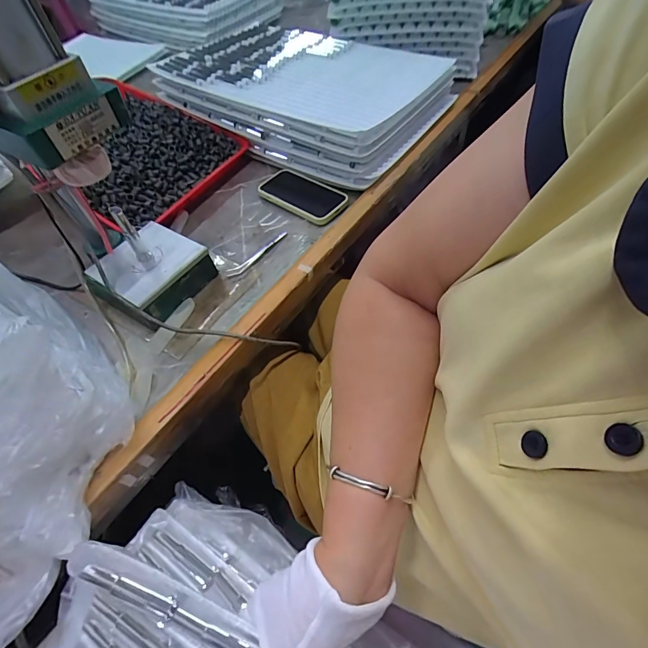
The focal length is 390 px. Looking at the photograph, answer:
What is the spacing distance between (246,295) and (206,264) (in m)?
0.073

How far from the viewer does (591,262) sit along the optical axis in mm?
154

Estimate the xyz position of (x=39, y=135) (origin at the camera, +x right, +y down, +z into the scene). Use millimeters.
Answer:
(-239, -158, 324)

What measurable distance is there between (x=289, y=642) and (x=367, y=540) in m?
0.073

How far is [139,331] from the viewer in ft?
1.686

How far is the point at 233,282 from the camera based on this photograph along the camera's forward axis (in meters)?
0.553

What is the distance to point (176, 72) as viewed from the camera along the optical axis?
2.358 feet

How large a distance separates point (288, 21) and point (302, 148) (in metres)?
1.042

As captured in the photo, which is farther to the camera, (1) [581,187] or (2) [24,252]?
(2) [24,252]

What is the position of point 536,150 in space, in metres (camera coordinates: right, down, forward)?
(0.098, -0.080, 0.178)

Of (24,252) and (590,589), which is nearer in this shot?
(590,589)

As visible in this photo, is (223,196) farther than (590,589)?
Yes

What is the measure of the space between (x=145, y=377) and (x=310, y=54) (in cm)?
70.0

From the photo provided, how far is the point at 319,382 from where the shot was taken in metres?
0.483

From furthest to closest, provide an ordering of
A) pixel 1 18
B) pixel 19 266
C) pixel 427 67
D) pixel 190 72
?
pixel 427 67 → pixel 190 72 → pixel 19 266 → pixel 1 18

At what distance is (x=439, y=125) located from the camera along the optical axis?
718 millimetres

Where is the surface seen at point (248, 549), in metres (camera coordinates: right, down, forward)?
(-0.082, 0.244, 0.417)

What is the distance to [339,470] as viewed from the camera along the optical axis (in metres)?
0.268

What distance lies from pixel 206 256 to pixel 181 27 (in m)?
0.891

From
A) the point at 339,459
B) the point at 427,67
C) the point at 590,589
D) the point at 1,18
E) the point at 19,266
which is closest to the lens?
the point at 590,589

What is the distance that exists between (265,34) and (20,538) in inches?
36.77

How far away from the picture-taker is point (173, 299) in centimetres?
51.4

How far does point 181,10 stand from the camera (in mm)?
1024
